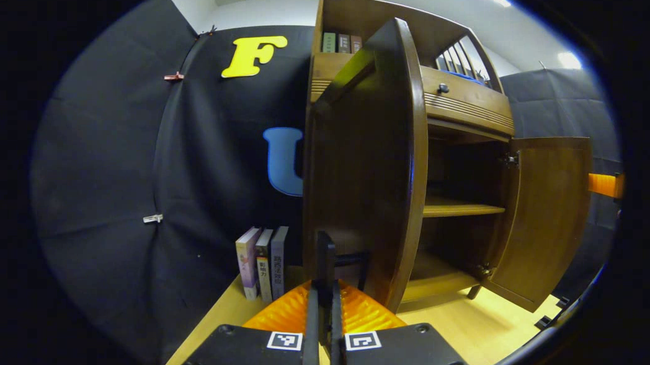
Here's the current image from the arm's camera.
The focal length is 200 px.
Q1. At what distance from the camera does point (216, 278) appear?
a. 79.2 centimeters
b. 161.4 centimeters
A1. a. 79.2 centimeters

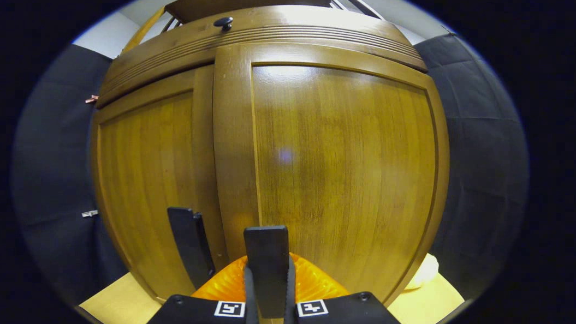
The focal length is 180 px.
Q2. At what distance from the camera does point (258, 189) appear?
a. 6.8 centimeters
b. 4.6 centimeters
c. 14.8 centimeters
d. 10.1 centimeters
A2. c. 14.8 centimeters

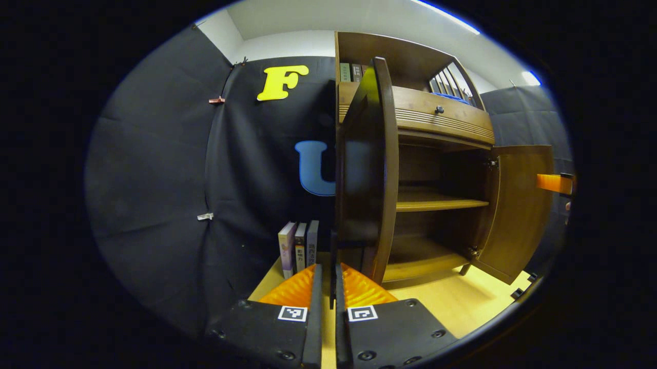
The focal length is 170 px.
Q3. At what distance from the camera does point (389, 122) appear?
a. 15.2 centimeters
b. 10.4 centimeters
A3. b. 10.4 centimeters

